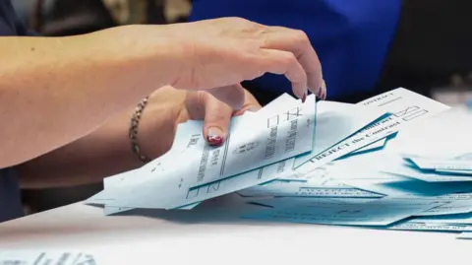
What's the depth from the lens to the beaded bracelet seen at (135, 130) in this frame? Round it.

0.98 m.

